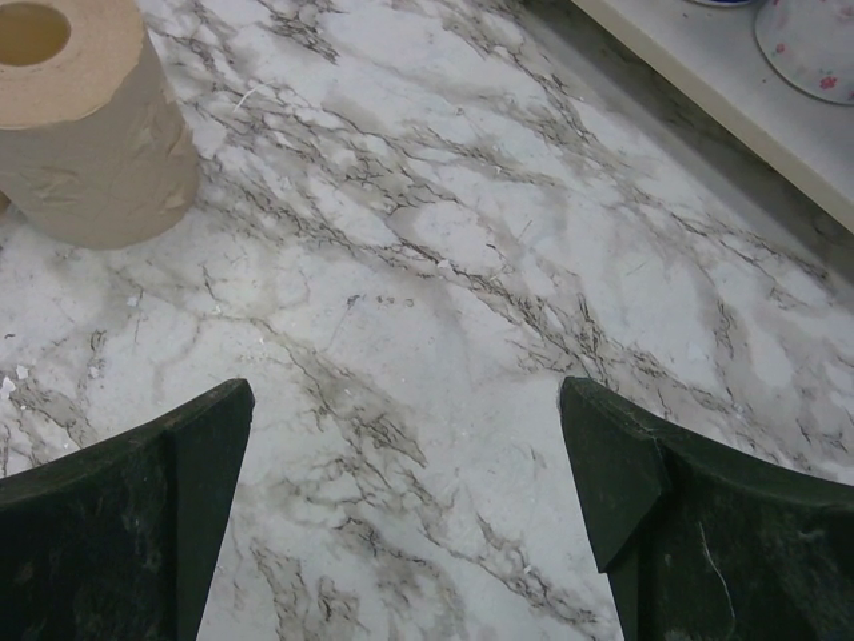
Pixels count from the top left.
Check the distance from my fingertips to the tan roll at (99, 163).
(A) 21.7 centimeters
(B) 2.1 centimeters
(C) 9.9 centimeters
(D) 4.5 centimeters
(A)
